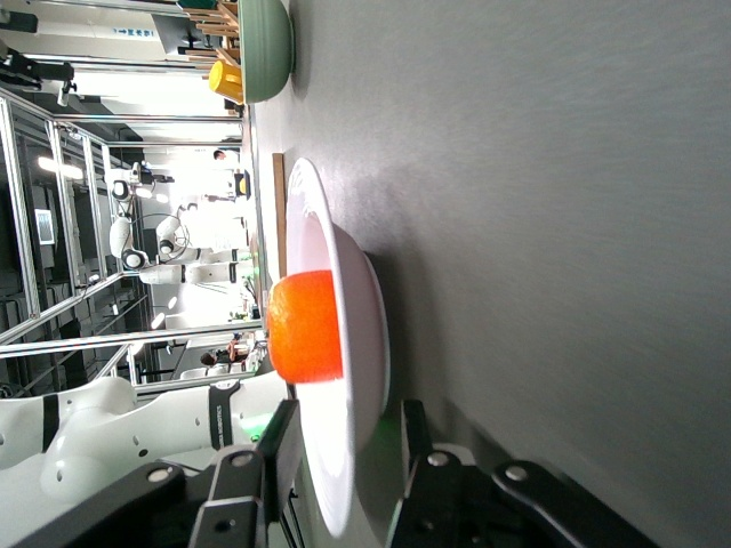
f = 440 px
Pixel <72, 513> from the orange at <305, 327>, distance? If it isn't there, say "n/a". 13.3 centimetres.
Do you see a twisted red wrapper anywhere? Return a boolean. False
